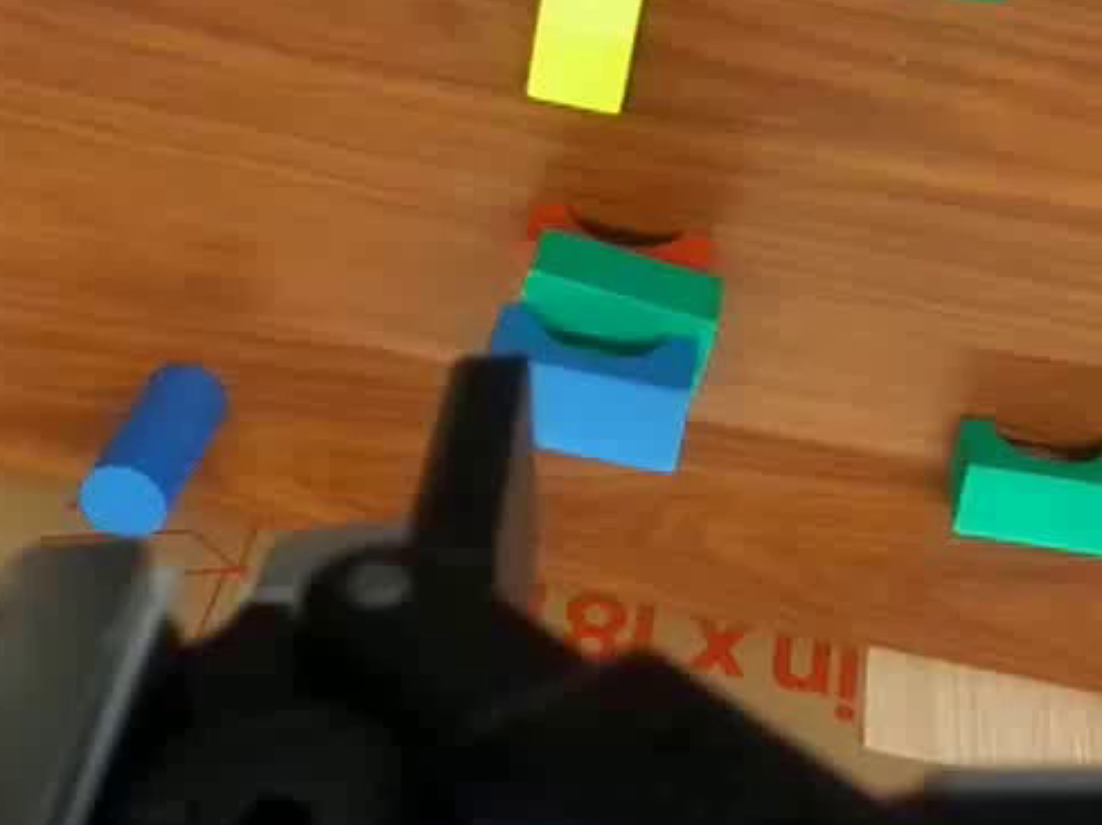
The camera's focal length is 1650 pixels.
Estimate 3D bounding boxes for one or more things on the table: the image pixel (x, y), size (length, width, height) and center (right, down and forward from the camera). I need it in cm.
1. blue cylinder: [176, 413], [3.0, 2.7, 6.1], [-13.1, 0.8, 58.1] cm

